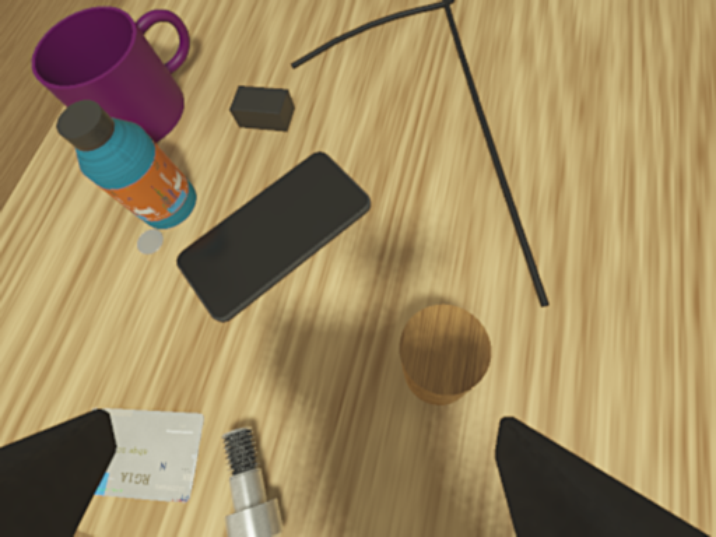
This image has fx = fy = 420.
Is the bottle near <127, 165> more than 0.6m from where the picture was taken? (Y/N)

N

What distance separates the bolt near <248, 490> from the camera? Answer in a sentence.

The bolt near <248, 490> has a depth from the camera of 0.246m.

What's nearer the camera in this picture, the card near <153, 455> or the cylinder near <444, 353>? Answer in a sentence.

Between the card near <153, 455> and the cylinder near <444, 353>, the one closer to the camera is the cylinder.

